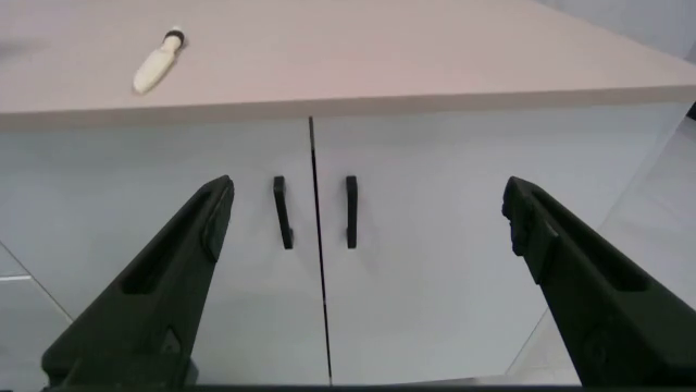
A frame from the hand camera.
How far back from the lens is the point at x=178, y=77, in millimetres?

about 366 millimetres

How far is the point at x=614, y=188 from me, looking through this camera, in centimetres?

about 43.8 centimetres

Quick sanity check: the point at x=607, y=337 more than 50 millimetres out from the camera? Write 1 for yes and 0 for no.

1

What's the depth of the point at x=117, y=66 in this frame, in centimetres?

about 38.9 centimetres

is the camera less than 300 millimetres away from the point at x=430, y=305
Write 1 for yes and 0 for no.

0

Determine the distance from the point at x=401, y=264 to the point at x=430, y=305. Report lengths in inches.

about 5.1 inches

